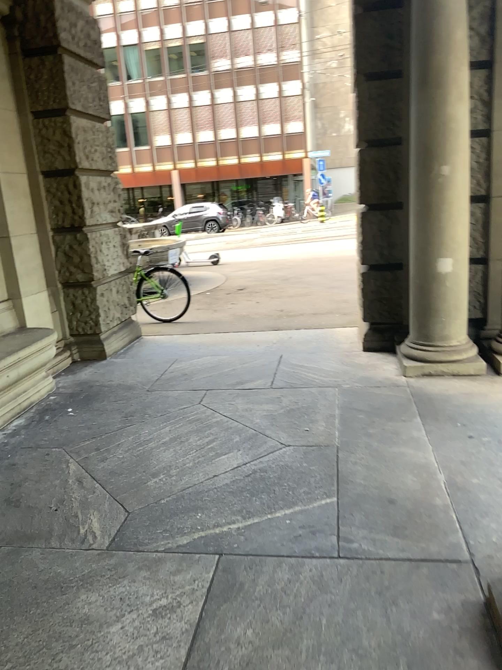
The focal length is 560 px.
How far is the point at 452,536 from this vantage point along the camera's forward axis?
228cm

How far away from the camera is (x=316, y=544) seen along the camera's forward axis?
230 cm

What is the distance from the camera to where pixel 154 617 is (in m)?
1.96

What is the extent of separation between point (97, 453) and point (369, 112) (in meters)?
3.33

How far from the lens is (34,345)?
4.16m

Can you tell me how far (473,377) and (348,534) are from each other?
7.19ft

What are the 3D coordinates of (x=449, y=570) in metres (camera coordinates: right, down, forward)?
(0.75, 0.91, 2.08)

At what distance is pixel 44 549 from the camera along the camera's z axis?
241 cm

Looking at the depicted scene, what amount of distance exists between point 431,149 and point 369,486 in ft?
8.10

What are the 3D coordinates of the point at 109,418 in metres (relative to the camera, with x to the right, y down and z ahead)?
(-0.96, 0.62, 3.81)

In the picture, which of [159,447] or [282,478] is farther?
[159,447]

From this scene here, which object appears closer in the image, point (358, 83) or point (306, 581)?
point (306, 581)

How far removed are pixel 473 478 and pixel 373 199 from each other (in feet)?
8.89

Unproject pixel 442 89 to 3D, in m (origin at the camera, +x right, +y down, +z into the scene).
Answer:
(1.32, -1.64, 3.84)

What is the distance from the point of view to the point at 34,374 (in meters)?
4.22

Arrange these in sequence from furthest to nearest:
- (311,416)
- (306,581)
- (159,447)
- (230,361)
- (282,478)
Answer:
(230,361)
(311,416)
(159,447)
(282,478)
(306,581)

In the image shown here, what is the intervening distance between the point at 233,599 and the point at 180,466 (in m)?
1.11

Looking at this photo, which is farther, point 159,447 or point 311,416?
point 311,416

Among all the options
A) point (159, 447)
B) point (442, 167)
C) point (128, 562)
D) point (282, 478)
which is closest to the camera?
point (128, 562)

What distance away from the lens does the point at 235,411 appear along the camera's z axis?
3.77m

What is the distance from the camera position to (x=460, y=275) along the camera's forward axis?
164 inches

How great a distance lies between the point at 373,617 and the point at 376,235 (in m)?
3.48

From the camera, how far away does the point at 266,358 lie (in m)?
4.91
